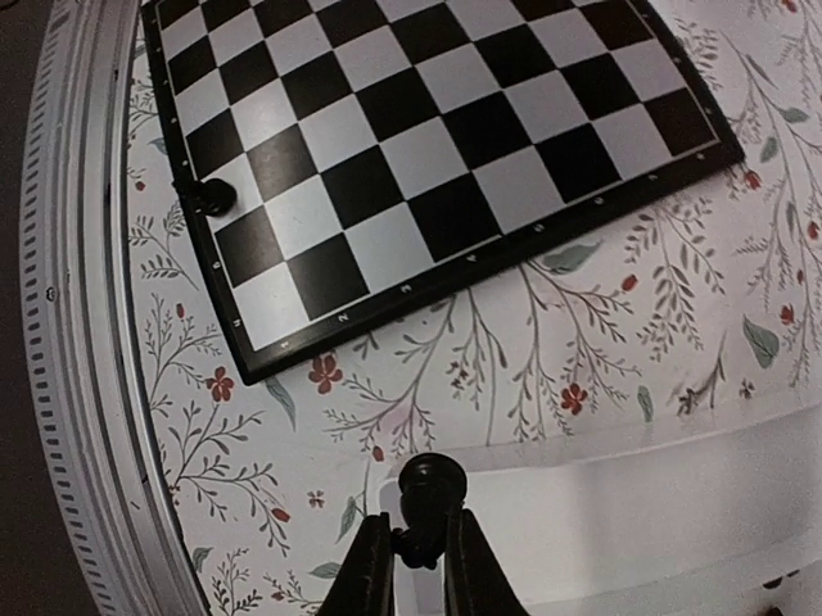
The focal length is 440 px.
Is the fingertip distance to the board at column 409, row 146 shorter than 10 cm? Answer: No
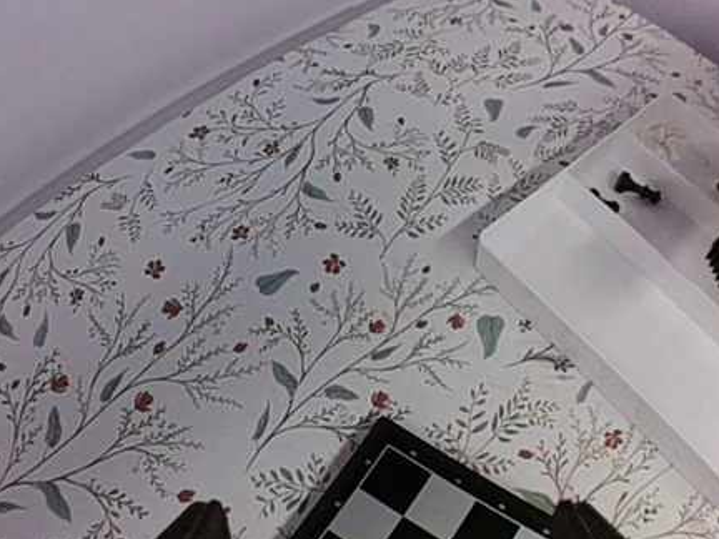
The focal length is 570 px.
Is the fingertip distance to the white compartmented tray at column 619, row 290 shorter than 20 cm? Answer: No
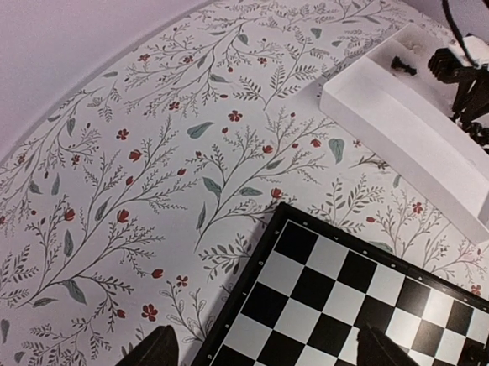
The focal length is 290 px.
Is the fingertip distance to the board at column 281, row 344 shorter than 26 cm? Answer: Yes
